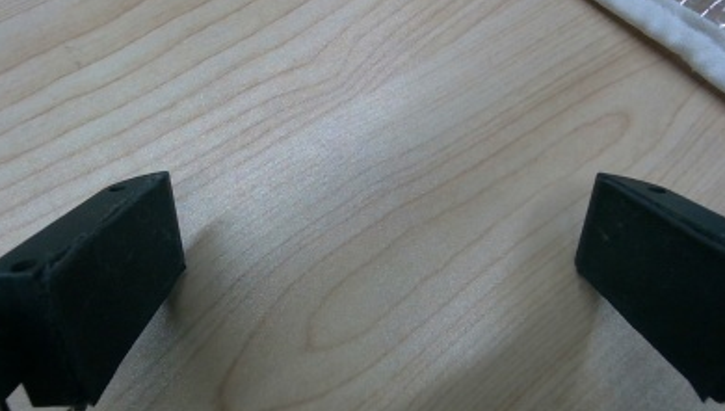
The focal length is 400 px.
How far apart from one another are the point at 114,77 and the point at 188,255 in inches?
2.29

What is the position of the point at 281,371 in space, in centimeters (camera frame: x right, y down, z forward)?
(-1.7, 3.6, 8.7)

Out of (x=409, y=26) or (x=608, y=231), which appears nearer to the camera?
(x=608, y=231)

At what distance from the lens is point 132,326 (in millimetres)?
67

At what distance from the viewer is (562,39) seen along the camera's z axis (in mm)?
123

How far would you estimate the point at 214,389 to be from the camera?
0.085m

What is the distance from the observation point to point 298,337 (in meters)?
0.089

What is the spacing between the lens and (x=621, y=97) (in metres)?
0.116

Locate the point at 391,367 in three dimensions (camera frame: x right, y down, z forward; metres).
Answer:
(0.006, 0.035, 0.088)

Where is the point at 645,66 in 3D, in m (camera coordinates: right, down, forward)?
(0.084, -0.041, 0.120)

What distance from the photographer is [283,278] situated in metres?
0.094

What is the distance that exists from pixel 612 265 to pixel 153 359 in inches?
3.77

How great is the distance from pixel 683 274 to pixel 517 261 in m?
0.037

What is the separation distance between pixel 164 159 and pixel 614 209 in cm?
10.3

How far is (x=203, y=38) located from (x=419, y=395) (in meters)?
0.112

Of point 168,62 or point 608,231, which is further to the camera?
point 168,62

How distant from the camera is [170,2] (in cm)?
12.2

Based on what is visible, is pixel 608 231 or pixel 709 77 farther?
pixel 709 77

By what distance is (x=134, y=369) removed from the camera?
0.280 feet

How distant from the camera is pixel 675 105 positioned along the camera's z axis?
0.378 feet
